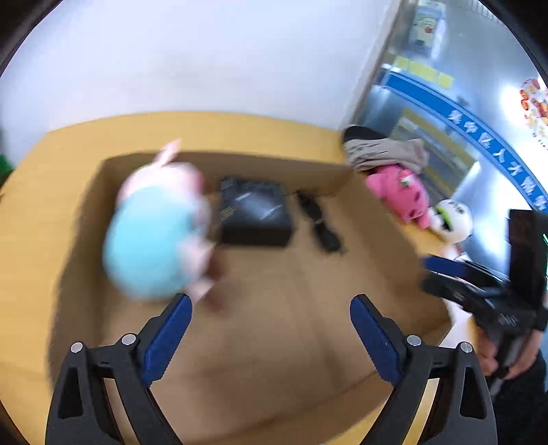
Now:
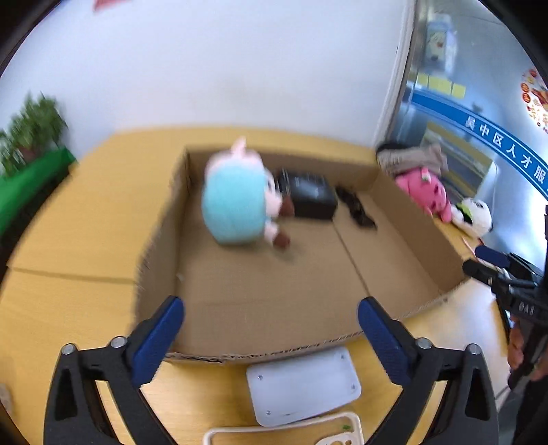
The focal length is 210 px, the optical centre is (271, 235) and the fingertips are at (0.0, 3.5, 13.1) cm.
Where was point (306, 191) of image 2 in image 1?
[253, 212]
